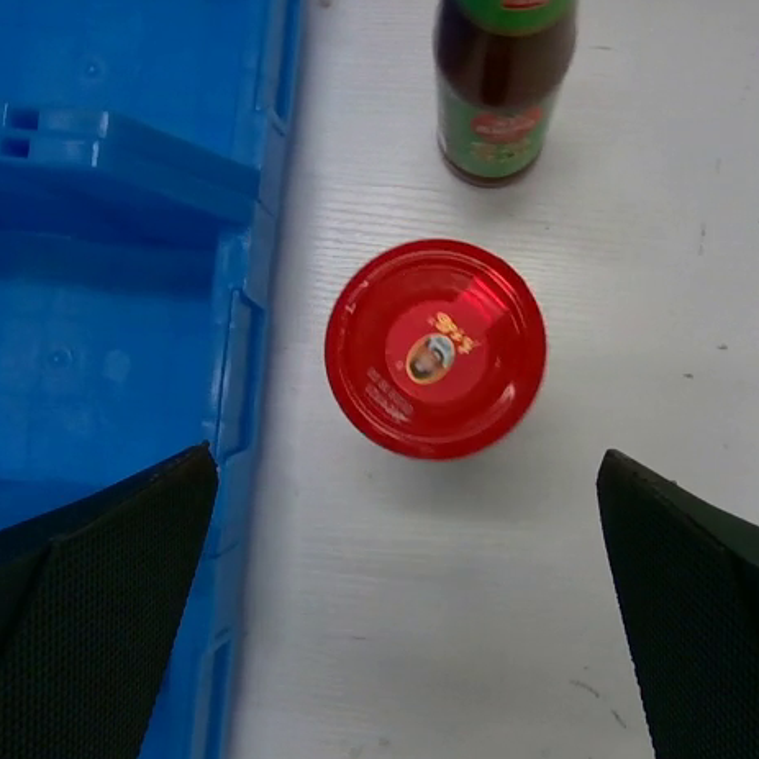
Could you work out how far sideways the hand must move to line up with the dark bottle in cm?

right by 2.9

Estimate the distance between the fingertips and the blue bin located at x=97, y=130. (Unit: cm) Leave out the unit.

16.5

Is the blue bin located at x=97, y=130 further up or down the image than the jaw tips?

up

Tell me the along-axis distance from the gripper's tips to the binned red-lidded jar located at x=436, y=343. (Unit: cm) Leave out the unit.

4.8

